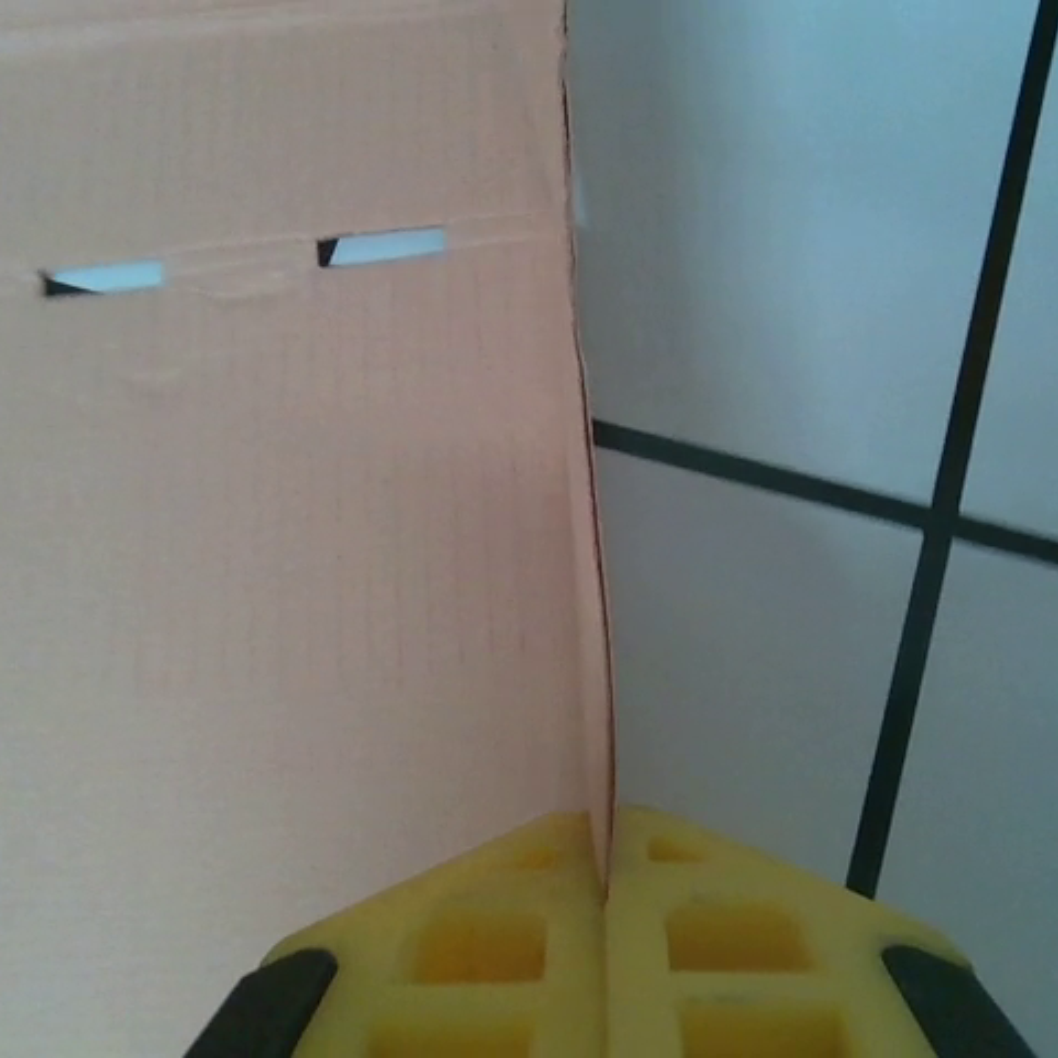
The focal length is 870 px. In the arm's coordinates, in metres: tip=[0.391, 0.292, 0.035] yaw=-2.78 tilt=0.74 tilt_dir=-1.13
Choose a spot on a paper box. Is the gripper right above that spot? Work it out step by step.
Paper box: pixel (243, 600)
Going straight down, the gripper lands at: (614, 845)
Gap right in the image ≈ -0.052 m
Gap up in the image ≈ 0.033 m
Image right, in the arm's axes = (cos(yaw), sin(yaw)) = (cos(-2.78), sin(-2.78)) = (-0.935, -0.354)
Image up, in the arm's axes = (-sin(yaw), cos(yaw)) = (0.354, -0.935)
Move = gap right × image right + gap up × image up = -0.052 × (-0.935, -0.354) + 0.033 × (0.354, -0.935) = (0.060, -0.012) m
New position = tip + move = (0.391, 0.292) + (0.060, -0.012) = (0.451, 0.280) m
Distance to move = √(0.060² + (-0.012)²) = 0.061 m
Lined up (within 0.02 m)? 0.061 ≥ 0.02, so no
